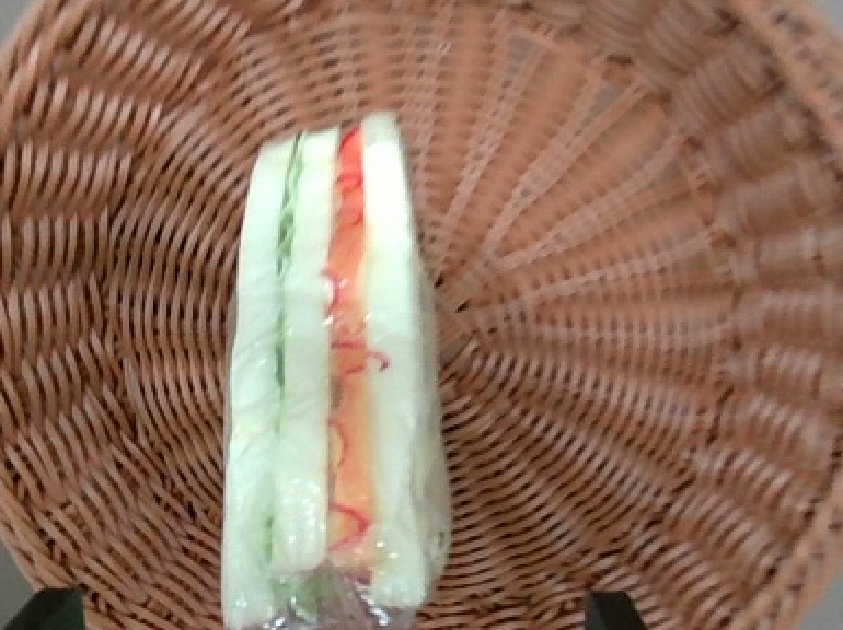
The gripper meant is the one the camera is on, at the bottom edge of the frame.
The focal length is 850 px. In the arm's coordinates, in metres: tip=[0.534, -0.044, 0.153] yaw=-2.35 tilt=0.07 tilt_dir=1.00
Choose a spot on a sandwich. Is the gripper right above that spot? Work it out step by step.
Sandwich: at (331, 421)
Where the gripper would land: (360, 536)
Gap right in the picture ≈ -0.008 m
Gap up in the picture ≈ 0.023 m
Picture right, in the arm's axes = (cos(yaw), sin(yaw)) = (cos(-2.35), sin(-2.35)) = (-0.703, -0.711)
Picture up, in the arm's axes = (-sin(yaw), cos(yaw)) = (0.711, -0.703)
Move = gap right × picture right + gap up × picture up = -0.008 × (-0.703, -0.711) + 0.023 × (0.711, -0.703) = (0.022, -0.010) m
New position = tip + move = (0.534, -0.044) + (0.022, -0.010) = (0.556, -0.054) m
Length of the move = √(0.022² + (-0.010)²) = 0.024 m
Lined up (within 0.02 m)? 0.024 ≥ 0.02, so no
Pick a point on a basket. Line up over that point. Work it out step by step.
Basket: at (684, 344)
Where the gripper would land: (360, 536)
Gap right in the picture ≈ 0.099 m
Gap up in the picture ≈ 0.025 m
Picture right, in the arm's axes = (cos(yaw), sin(yaw)) = (cos(-2.35), sin(-2.35)) = (-0.703, -0.711)
Picture up, in the arm's axes = (-sin(yaw), cos(yaw)) = (0.711, -0.703)
Move = gap right × picture right + gap up × picture up = 0.099 × (-0.703, -0.711) + 0.025 × (0.711, -0.703) = (-0.052, -0.088) m
New position = tip + move = (0.534, -0.044) + (-0.052, -0.088) = (0.482, -0.132) m
Length of the move = √((-0.052)² + (-0.088)²) = 0.102 m
Lined up to begin with (within 0.02 m)? 0.102 ≥ 0.02, so no
